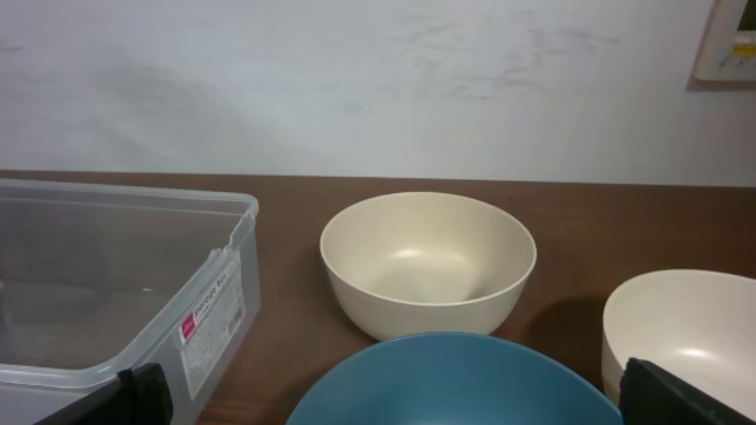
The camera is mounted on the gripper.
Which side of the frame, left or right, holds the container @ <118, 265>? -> Left
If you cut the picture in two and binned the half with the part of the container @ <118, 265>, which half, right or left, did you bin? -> Left
